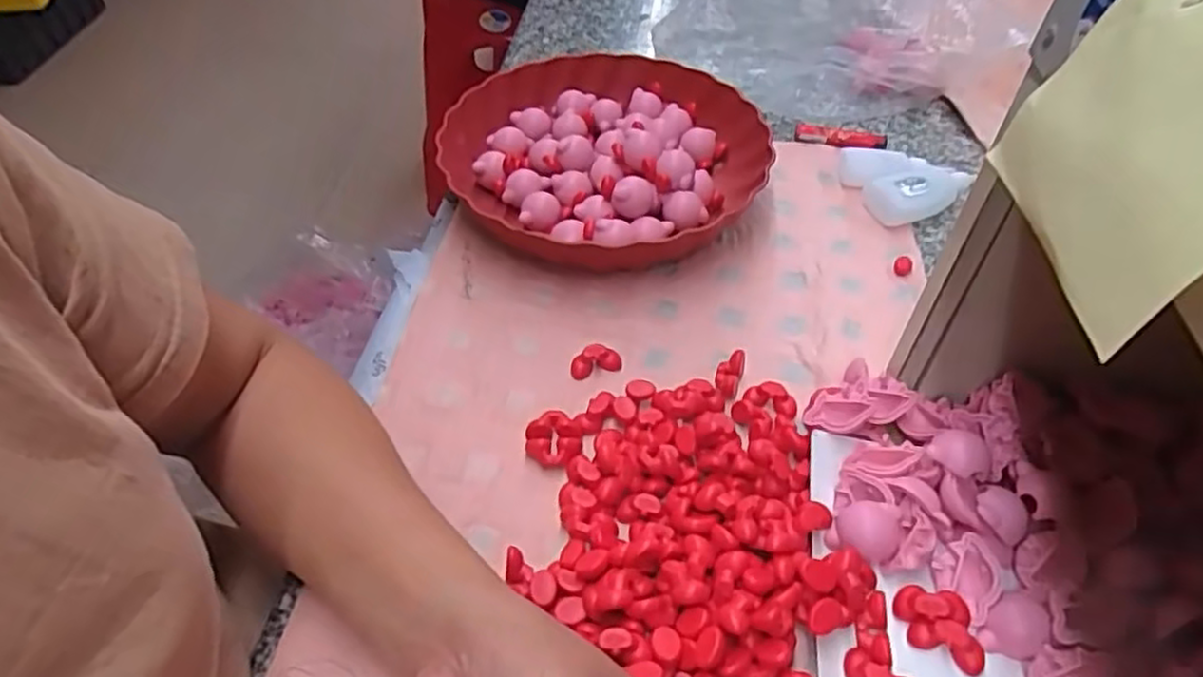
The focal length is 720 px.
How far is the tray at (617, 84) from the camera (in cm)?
56.1
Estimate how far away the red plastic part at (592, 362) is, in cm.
44.7
